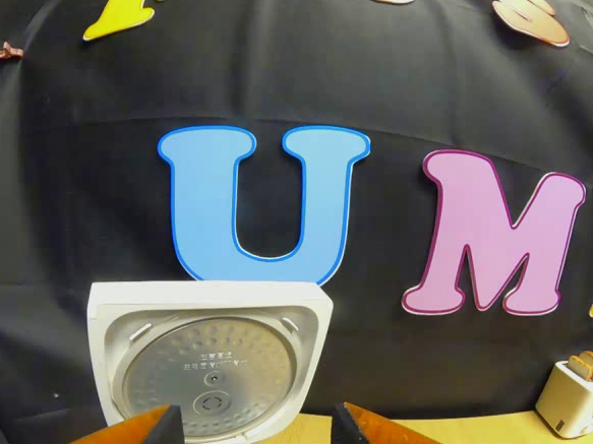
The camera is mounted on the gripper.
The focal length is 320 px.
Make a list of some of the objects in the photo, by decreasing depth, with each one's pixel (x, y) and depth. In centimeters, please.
1. blue letter U: [203, 161]; 49.4 cm
2. pink letter M: [473, 222]; 43.4 cm

